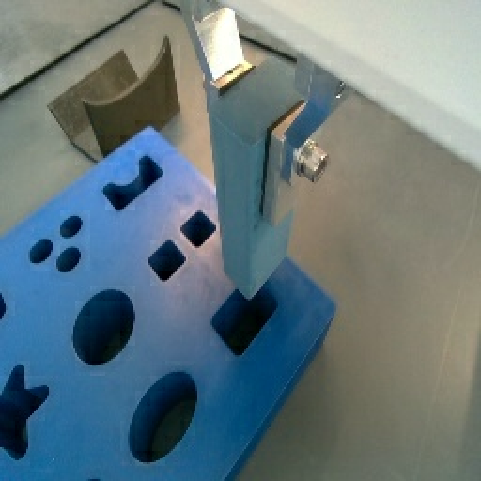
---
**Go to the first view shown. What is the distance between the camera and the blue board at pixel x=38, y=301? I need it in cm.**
21.6 centimeters.

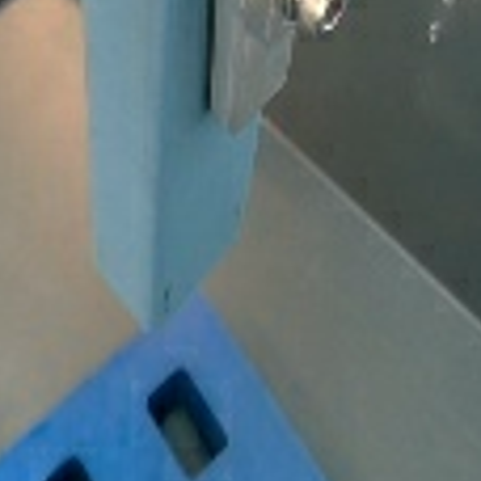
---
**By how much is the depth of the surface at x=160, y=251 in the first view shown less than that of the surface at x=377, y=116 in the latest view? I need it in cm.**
22.0 centimeters.

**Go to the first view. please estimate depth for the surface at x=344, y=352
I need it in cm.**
24.2 centimeters.

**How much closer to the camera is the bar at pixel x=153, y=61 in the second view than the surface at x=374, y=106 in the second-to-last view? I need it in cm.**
26.7 centimeters.

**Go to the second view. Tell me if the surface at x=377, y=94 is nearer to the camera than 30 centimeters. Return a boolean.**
False

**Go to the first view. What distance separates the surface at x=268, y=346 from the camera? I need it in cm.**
19.5 centimeters.

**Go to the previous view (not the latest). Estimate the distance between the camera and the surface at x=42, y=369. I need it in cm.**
19.2 centimeters.

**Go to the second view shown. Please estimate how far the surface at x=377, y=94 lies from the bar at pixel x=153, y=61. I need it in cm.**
34.7 centimeters.

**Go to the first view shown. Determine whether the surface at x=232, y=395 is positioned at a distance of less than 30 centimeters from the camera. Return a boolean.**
True

